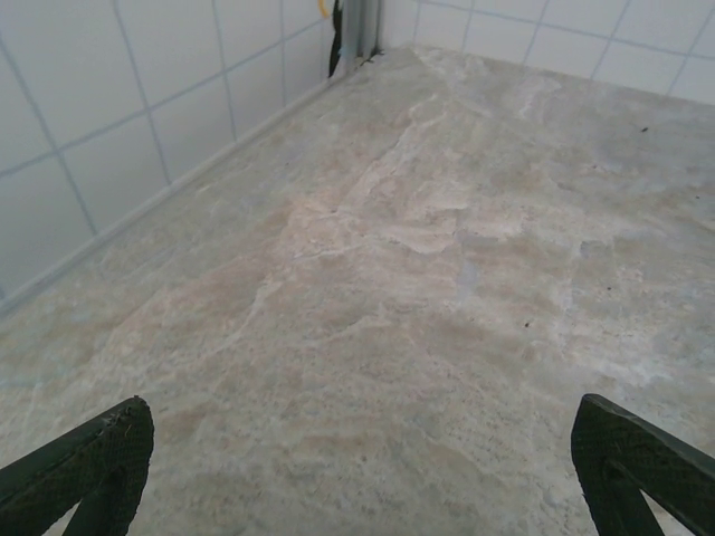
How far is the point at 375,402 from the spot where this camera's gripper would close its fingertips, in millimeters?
83

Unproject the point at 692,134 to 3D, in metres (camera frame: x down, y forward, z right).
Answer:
(-0.115, 0.368, 0.285)

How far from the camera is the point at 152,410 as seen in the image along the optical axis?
0.168 metres

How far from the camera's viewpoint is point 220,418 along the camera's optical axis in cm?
16.8

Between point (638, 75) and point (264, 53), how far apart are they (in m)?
0.380

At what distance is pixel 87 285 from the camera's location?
0.214 meters

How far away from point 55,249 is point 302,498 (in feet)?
0.769

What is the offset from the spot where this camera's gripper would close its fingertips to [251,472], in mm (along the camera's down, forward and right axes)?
(39, 58, -38)

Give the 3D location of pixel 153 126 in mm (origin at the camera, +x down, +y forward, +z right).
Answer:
(-104, 314, -146)

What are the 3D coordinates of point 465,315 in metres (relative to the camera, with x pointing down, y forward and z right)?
(0.022, 0.211, 0.053)

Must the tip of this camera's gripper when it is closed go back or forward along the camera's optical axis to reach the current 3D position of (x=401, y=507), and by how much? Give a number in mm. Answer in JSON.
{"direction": "forward", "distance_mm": 52}

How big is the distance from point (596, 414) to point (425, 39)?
529 mm

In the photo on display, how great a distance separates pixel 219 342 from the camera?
0.634 ft

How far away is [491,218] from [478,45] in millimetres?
326

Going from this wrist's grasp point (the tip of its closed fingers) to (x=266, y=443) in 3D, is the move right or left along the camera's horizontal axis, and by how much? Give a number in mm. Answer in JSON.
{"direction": "left", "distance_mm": 35}

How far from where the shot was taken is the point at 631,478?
0.246 ft

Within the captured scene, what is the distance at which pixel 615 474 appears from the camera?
3.17 inches

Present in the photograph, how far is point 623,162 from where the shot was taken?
0.327m

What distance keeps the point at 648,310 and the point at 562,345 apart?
0.188 ft

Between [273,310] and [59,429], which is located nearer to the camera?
[59,429]

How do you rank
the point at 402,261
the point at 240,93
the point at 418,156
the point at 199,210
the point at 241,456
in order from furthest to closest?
the point at 240,93, the point at 418,156, the point at 199,210, the point at 402,261, the point at 241,456

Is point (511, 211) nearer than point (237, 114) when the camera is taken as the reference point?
Yes

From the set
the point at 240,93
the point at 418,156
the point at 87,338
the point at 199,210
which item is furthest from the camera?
the point at 240,93

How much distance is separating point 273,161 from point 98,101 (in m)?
0.112

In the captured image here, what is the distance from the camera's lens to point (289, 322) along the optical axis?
20.3 cm

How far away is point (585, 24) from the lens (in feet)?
1.447

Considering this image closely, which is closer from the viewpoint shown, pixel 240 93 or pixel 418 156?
pixel 418 156
